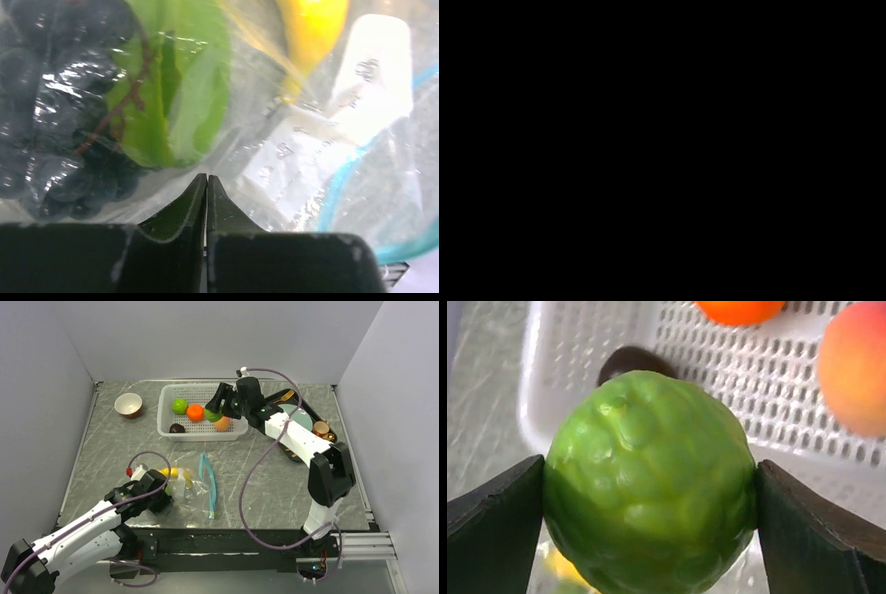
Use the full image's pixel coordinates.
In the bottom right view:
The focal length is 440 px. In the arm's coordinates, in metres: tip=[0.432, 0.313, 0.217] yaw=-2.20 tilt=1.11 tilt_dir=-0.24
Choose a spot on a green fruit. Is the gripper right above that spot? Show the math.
Green fruit: at (650, 484)
Going straight down, the gripper lands at: (648, 469)
Error right in the picture: about 0.020 m
Error up in the picture: about -0.002 m
Picture right, in the arm's axes = (cos(yaw), sin(yaw)) = (cos(-2.20), sin(-2.20)) = (-0.589, -0.808)
Picture up, in the arm's axes = (-sin(yaw), cos(yaw)) = (0.808, -0.589)
Move = error right * picture right + error up * picture up = 0.020 * (-0.589, -0.808) + (-0.002) * (0.808, -0.589) = (-0.013, -0.015) m
New position = tip + move = (0.432, 0.313) + (-0.013, -0.015) = (0.419, 0.298) m
Distance to move = sqrt((-0.013)^2 + (-0.015)^2) = 0.01985 m
Lined up (within 0.02 m)? 0.01985 < 0.02, so yes
